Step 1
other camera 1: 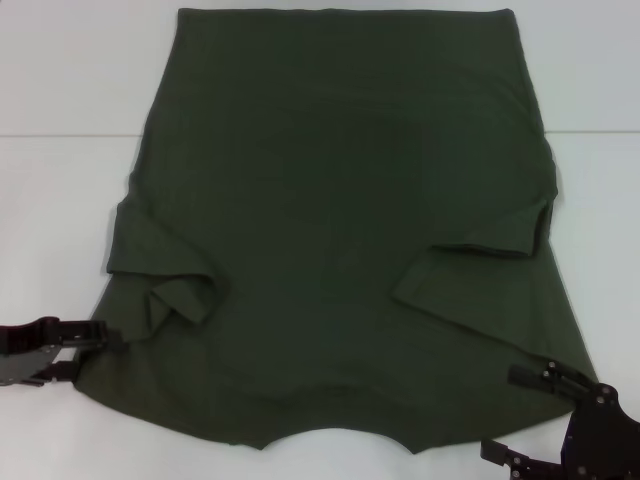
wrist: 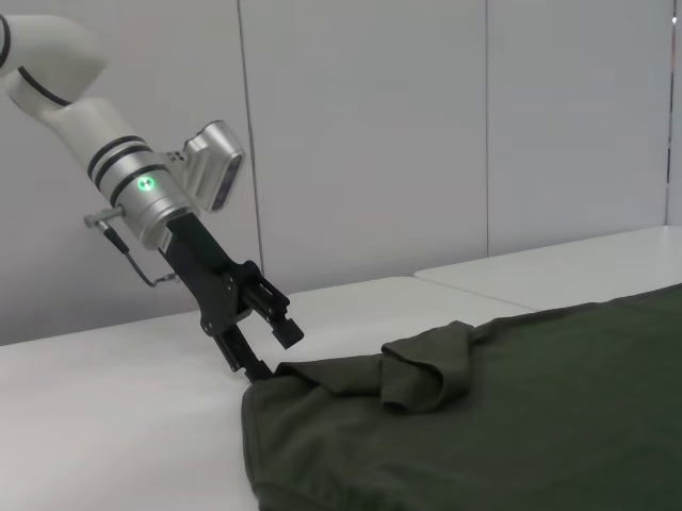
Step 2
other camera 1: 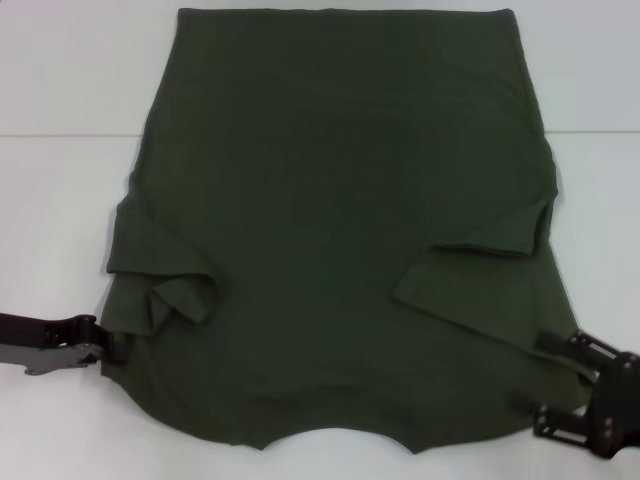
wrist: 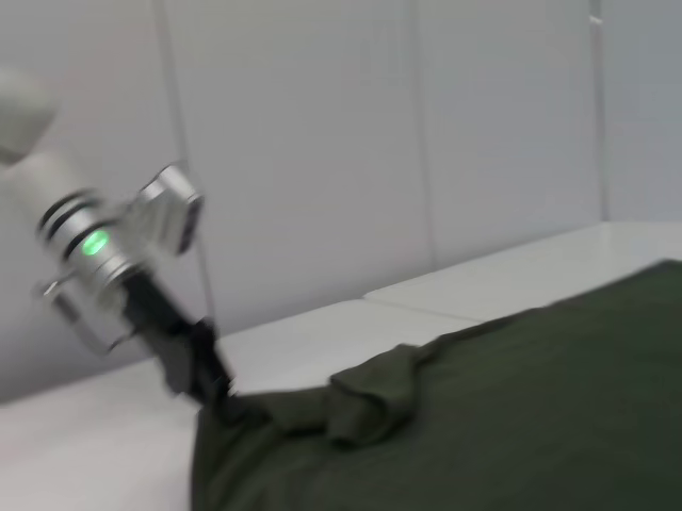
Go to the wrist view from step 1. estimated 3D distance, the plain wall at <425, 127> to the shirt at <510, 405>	61.8 centimetres.
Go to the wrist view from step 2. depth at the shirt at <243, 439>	52.2 centimetres.
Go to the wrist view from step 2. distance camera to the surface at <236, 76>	91.3 centimetres.
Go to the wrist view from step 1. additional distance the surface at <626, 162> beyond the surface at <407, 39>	22.8 centimetres.
